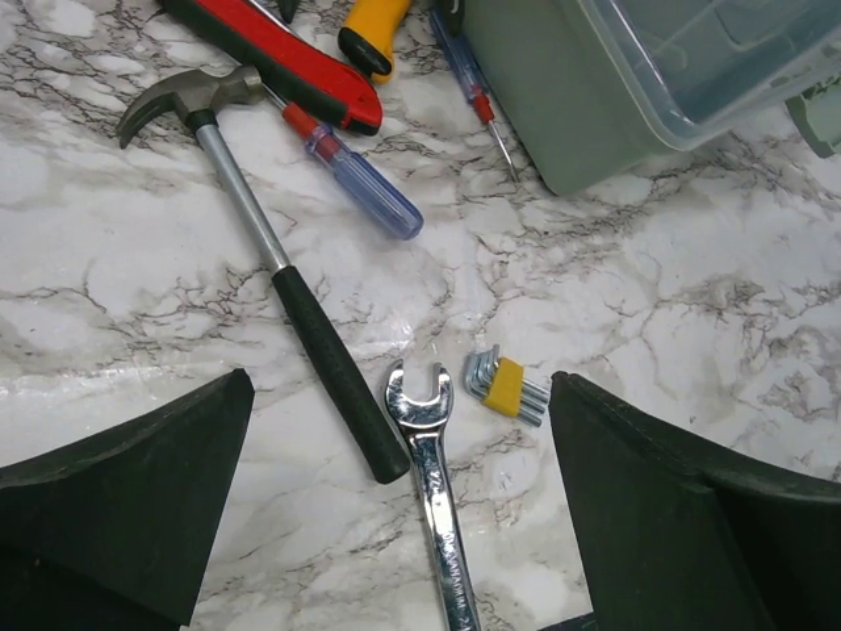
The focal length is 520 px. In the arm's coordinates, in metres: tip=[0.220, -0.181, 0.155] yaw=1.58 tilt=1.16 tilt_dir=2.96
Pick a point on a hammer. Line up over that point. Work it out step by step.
Hammer: pixel (329, 368)
Going straight down, the gripper lands at: (306, 415)
Gap right in the image ≈ 0.008 m
Gap up in the image ≈ 0.023 m
Image right, in the arm's axes = (cos(yaw), sin(yaw)) = (cos(1.58), sin(1.58)) = (-0.009, 1.000)
Image up, in the arm's axes = (-sin(yaw), cos(yaw)) = (-1.000, -0.009)
Move = gap right × image right + gap up × image up = 0.008 × (-0.009, 1.000) + 0.023 × (-1.000, -0.009) = (-0.023, 0.008) m
New position = tip + move = (0.220, -0.181) + (-0.023, 0.008) = (0.197, -0.173) m
Length of the move = √((-0.023)² + 0.008²) = 0.024 m
Lined up before the move (within 0.02 m)? 0.024 ≥ 0.02, so no
